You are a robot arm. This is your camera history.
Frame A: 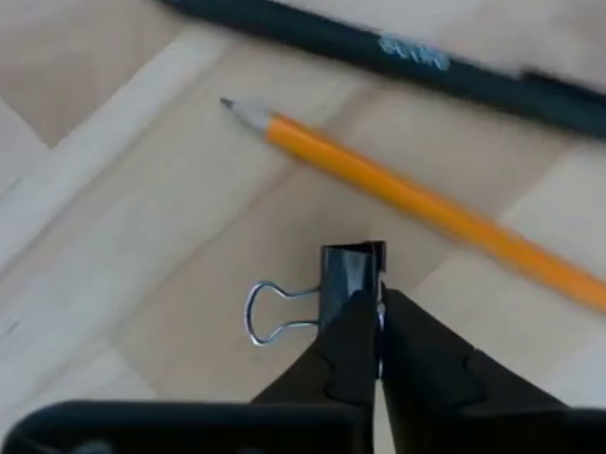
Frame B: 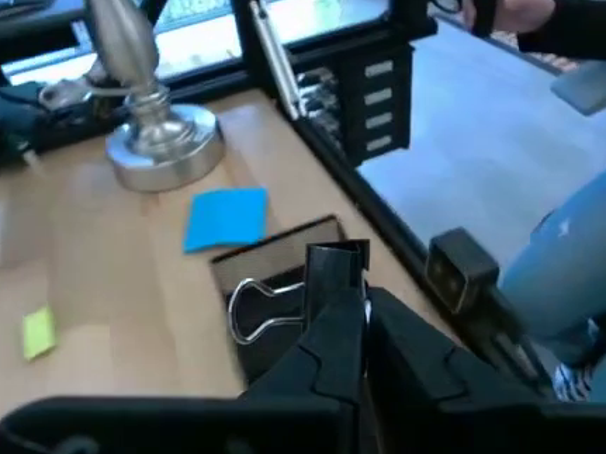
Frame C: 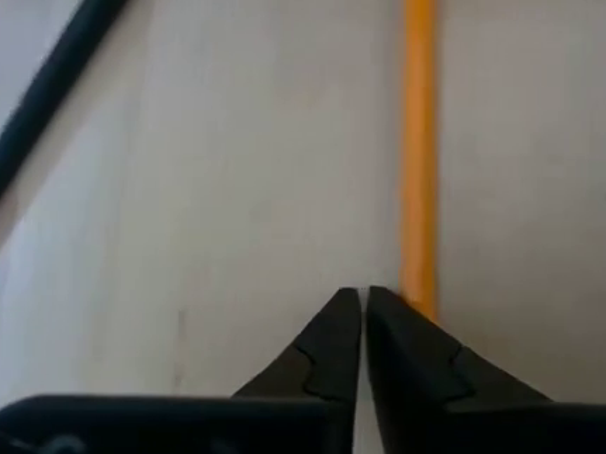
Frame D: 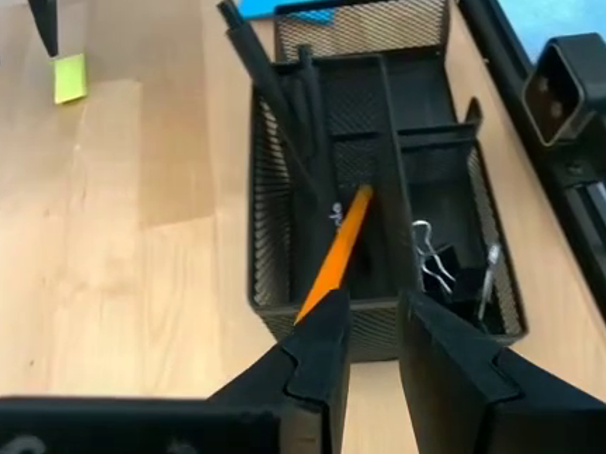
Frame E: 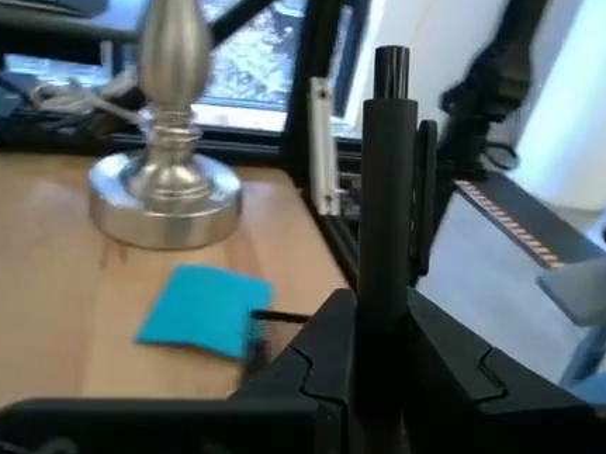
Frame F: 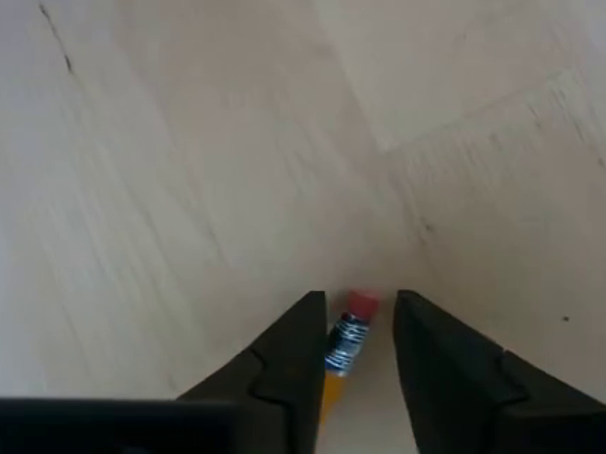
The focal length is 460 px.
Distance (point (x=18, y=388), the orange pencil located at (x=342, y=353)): 0.084 meters.
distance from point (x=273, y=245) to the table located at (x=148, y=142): 0.039 meters.
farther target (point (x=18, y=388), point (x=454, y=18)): Point (x=18, y=388).
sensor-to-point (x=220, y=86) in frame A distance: 0.121 meters.
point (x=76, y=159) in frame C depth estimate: 0.153 meters.
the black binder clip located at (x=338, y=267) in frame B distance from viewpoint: 0.119 meters.
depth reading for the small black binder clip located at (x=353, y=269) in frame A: 0.116 meters.
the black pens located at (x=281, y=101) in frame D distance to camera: 0.185 meters.
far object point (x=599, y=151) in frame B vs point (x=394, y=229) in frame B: Point (x=599, y=151) in frame B.
